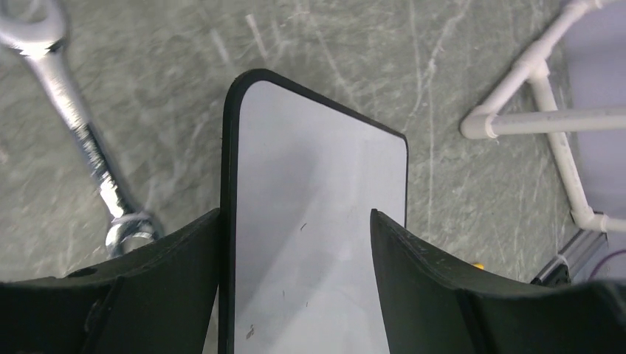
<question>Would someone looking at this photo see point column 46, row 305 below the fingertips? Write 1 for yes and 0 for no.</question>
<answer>1</answer>
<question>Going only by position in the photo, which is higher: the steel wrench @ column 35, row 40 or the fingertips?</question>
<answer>the steel wrench @ column 35, row 40</answer>
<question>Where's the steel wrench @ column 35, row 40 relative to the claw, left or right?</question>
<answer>left</answer>
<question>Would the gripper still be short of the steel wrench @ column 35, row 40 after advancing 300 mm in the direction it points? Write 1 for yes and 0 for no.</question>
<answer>0</answer>
